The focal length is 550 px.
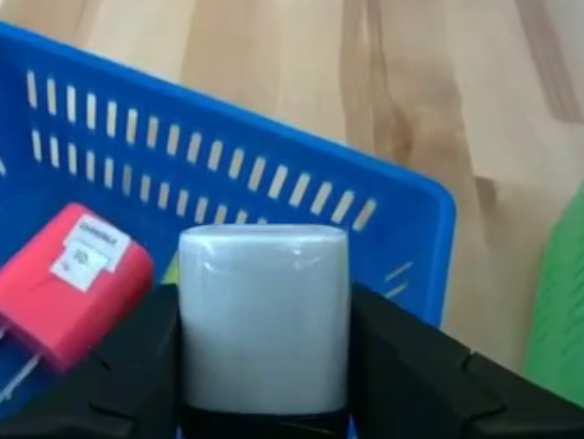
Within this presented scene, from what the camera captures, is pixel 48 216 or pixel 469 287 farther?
pixel 469 287

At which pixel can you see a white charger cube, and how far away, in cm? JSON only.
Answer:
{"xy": [263, 316], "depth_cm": 8.5}

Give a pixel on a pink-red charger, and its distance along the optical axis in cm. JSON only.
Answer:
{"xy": [58, 292], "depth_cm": 13.8}

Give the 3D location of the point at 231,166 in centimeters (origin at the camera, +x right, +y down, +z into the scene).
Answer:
(-1.9, -1.6, 16.6)

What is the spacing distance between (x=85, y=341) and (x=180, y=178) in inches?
2.34

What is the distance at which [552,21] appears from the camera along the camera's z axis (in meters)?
0.32

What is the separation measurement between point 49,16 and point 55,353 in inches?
6.76

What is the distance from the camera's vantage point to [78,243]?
0.482 ft

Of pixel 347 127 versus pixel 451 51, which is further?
pixel 451 51

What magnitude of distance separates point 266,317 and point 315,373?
1.1 centimetres

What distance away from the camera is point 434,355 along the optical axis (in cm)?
7.8

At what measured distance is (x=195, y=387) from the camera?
85 millimetres

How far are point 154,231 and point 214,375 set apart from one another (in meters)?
0.11

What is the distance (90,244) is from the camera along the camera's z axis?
14.7 cm

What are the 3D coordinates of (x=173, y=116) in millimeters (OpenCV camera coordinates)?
(-35, -30, 156)

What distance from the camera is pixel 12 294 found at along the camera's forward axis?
0.14 m

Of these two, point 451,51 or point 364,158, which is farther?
point 451,51

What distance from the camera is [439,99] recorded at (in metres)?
0.27

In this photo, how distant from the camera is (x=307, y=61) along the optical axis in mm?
260
